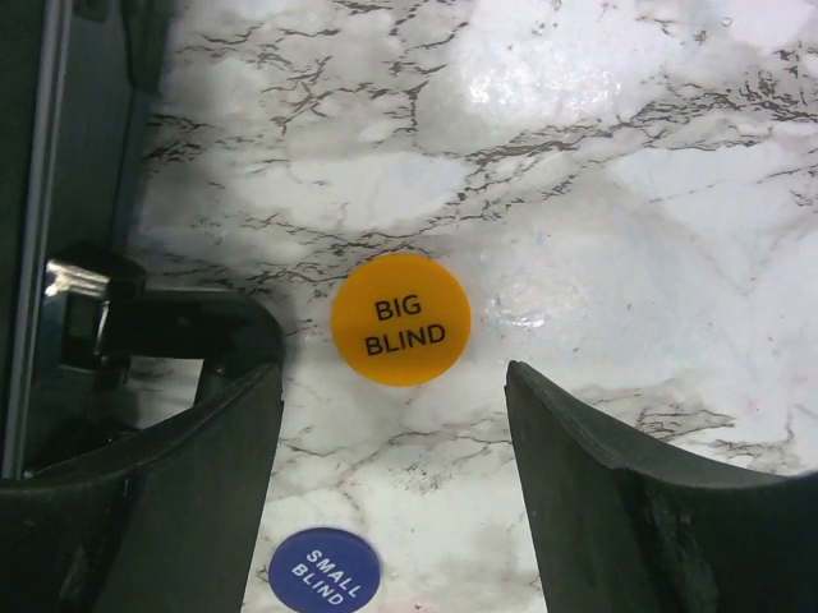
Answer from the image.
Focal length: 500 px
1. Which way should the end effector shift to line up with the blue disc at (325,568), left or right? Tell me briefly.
For alignment with the blue disc at (325,568), the direction of travel is left.
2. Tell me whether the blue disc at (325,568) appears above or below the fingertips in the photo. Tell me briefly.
In the photo, the blue disc at (325,568) is below the fingertips.
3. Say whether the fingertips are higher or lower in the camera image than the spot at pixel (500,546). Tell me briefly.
The fingertips are higher in the camera image.
